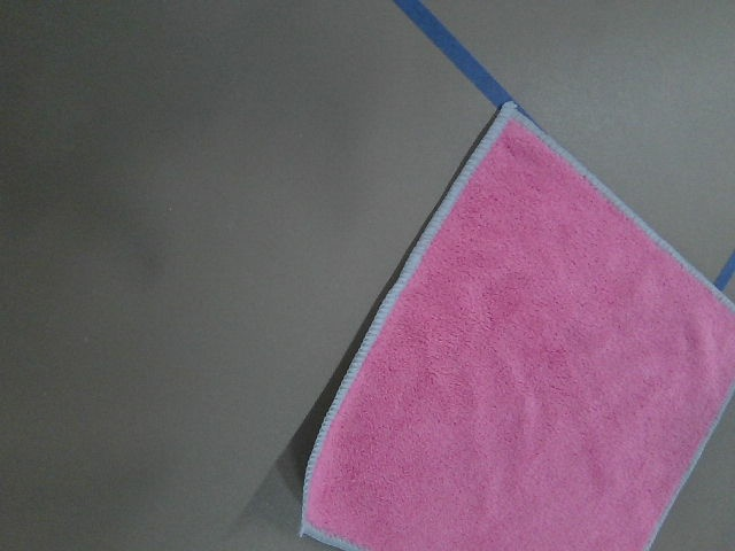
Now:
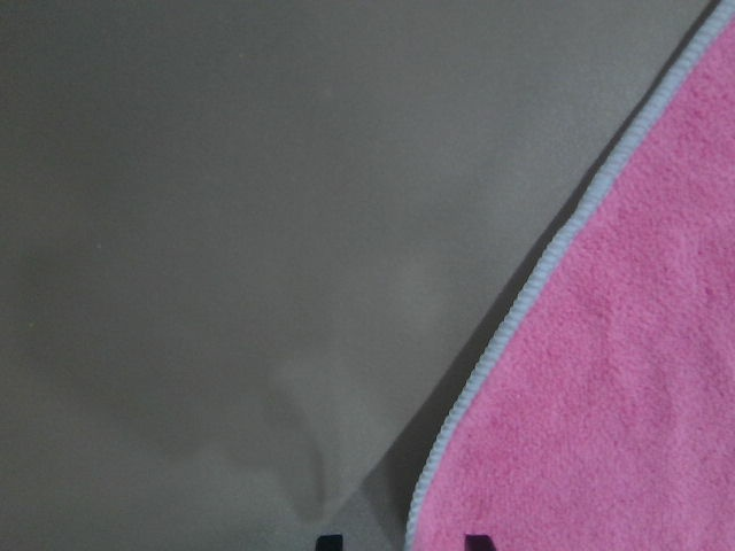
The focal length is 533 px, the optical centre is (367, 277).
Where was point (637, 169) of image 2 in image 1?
[437, 247]
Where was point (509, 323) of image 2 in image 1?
[361, 353]
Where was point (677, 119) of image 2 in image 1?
[460, 214]
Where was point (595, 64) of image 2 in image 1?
[403, 185]
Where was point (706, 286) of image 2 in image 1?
[489, 316]
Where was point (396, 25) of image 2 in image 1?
[271, 175]
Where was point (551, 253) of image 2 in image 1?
[385, 306]
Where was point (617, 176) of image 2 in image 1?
[424, 253]
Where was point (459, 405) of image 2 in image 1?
[332, 409]
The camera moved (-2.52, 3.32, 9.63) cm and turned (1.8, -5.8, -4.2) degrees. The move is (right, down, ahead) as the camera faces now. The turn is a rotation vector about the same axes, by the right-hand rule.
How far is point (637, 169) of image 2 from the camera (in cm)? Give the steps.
In image 1: (437, 247)
Lens distortion: small
With the camera's turn undone = (437, 247) rotated by (-1.8, 5.8, 4.2) degrees = (494, 271)
Disparity in x = 494 - 637 = -143 px
Pixels from centre = 494 - 367 = 127 px
Depth = (focal length * move right - pixels from centre * move ahead) / disparity = (533 * (-2.52) - 127 * 9.63) / (-143) = (-1343.16 - 1223.01) / (-143) = -2566.17 / (-143) = 17.9 cm
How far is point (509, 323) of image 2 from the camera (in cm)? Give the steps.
In image 1: (361, 353)
Lens distortion: small
With the camera's turn undone = (361, 353) rotated by (-1.8, 5.8, 4.2) degrees = (409, 372)
Disparity in x = 409 - 509 = -100 px
Pixels from centre = 409 - 367 = 42 px
Depth = (focal length * move right - pixels from centre * move ahead) / disparity = (533 * (-2.52) - 42 * 9.63) / (-100) = (-1343.16 - 404.46) / (-100) = -1747.62 / (-100) = 17.5 cm
